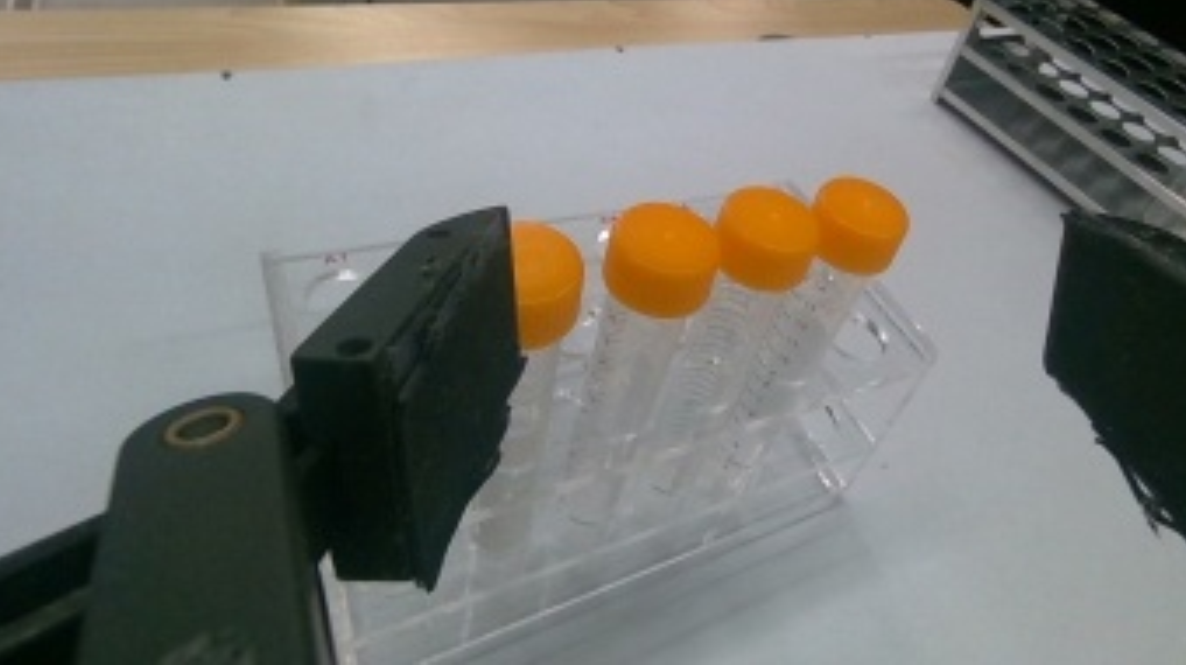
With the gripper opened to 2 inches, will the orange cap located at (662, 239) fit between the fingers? Yes
